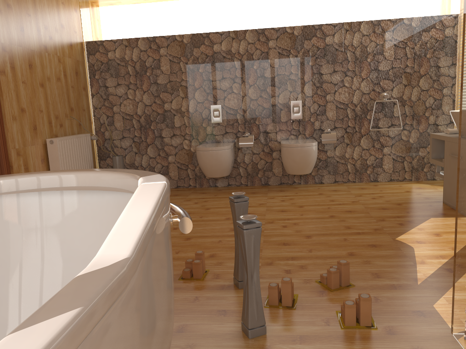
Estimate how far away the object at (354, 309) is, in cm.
165.7
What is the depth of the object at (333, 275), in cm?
200.1
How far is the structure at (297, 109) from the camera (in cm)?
438.3
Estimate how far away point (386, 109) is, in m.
4.166
